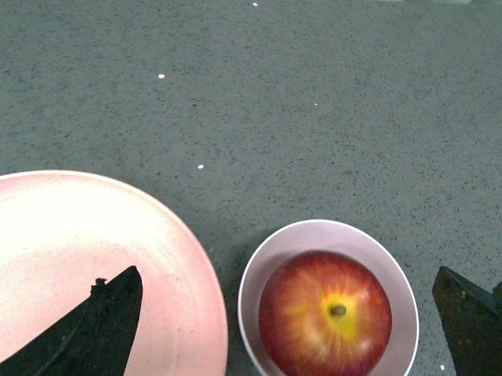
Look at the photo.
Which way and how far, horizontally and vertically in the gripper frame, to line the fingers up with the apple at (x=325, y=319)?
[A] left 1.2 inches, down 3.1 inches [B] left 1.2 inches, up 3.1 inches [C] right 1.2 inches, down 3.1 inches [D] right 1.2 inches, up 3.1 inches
[C]
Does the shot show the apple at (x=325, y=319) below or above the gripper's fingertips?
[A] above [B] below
[B]
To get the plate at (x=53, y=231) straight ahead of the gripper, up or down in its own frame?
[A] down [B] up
[A]
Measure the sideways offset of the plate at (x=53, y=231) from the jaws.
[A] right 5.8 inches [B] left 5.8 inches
[B]
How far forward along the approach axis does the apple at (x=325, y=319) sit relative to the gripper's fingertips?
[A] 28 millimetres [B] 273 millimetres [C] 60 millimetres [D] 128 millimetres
[C]
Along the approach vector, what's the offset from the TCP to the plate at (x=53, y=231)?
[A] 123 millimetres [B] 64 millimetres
[A]
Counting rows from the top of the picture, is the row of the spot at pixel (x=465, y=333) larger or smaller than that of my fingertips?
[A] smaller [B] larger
[B]
